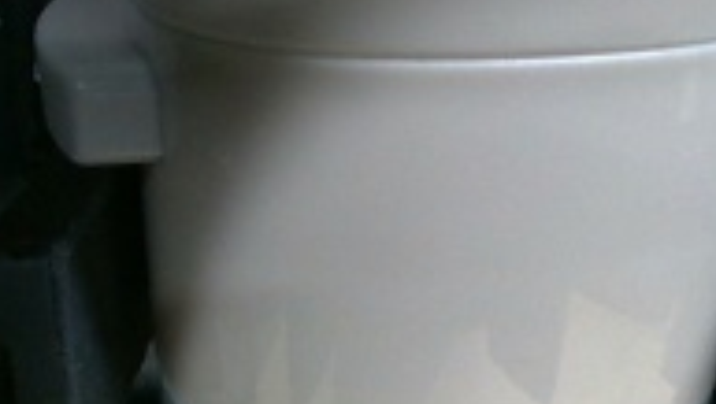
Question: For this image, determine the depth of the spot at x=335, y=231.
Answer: 6.4 cm

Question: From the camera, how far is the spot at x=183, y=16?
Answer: 6.2 cm

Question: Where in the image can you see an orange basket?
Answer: no orange basket in view

